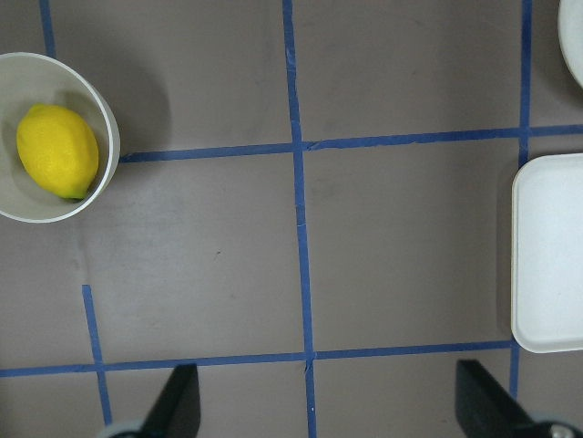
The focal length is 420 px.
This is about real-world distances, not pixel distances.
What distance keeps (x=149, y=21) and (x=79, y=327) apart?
346 millimetres

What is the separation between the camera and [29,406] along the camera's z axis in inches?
19.87

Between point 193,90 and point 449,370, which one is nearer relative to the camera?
point 193,90

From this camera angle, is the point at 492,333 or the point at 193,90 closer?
the point at 193,90

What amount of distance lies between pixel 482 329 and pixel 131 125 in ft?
1.476

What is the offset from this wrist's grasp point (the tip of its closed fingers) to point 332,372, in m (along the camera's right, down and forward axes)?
(0.030, 0.123, 0.334)

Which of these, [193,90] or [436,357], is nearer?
[193,90]

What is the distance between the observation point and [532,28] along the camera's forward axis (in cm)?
42.1

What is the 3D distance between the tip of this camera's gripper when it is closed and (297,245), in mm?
307

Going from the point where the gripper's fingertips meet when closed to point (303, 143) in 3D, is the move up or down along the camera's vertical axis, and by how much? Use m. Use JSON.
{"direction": "up", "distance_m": 0.136}

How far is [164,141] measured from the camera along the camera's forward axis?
17.54 inches

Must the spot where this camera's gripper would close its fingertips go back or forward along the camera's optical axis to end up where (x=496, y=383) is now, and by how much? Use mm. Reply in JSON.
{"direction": "back", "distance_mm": 32}

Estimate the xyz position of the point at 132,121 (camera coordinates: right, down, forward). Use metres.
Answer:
(-0.173, -0.099, 0.443)

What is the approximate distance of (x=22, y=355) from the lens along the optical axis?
0.492 metres

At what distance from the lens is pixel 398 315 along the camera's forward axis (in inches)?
18.89

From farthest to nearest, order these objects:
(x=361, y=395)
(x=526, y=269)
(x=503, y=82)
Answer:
(x=361, y=395) → (x=526, y=269) → (x=503, y=82)

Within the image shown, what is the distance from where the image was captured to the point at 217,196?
1.494 ft

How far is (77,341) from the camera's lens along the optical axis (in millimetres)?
489

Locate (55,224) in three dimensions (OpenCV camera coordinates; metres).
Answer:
(-0.267, 0.010, 0.464)

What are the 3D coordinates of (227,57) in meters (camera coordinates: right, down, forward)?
(-0.071, -0.162, 0.428)

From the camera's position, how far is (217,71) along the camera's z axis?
16.98 inches

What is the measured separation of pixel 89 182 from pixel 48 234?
0.335 ft

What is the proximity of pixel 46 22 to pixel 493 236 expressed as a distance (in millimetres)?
520

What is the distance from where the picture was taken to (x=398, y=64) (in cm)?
42.9

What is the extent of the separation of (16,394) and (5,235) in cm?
19.6

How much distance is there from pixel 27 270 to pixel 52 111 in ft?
0.632

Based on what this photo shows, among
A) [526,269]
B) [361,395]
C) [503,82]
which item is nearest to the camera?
[503,82]
